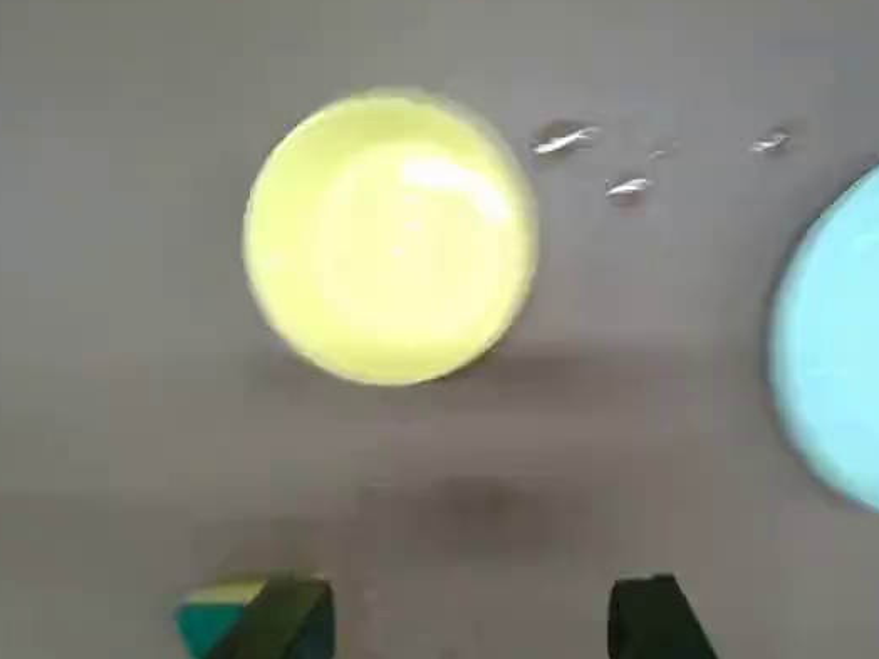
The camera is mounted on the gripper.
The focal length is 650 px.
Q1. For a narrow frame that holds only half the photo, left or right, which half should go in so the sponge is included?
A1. left

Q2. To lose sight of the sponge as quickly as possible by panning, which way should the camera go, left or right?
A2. right

